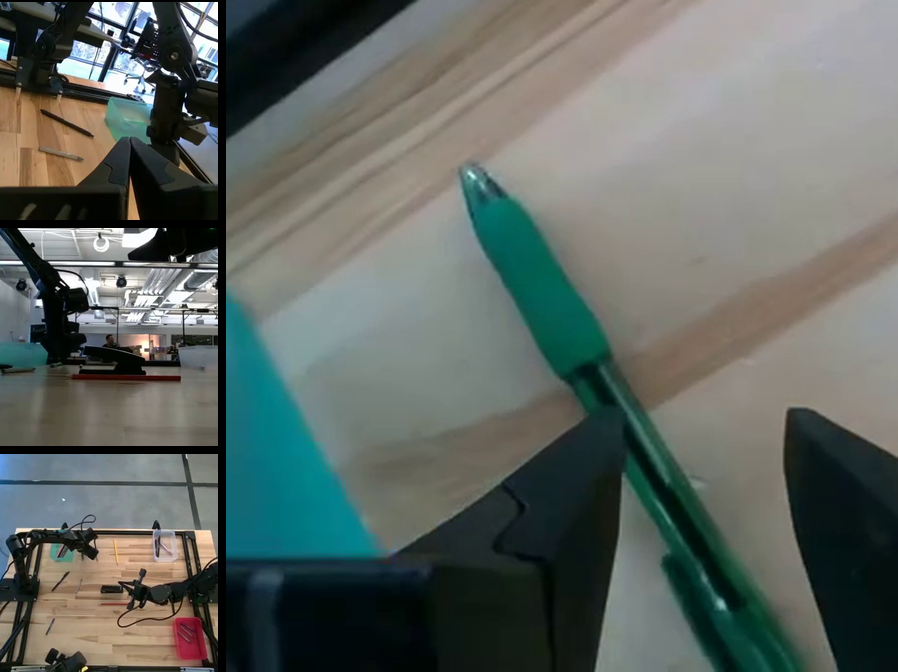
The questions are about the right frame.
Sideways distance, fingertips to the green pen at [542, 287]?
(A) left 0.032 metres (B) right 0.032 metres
A
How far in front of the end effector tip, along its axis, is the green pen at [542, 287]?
0.015 metres.
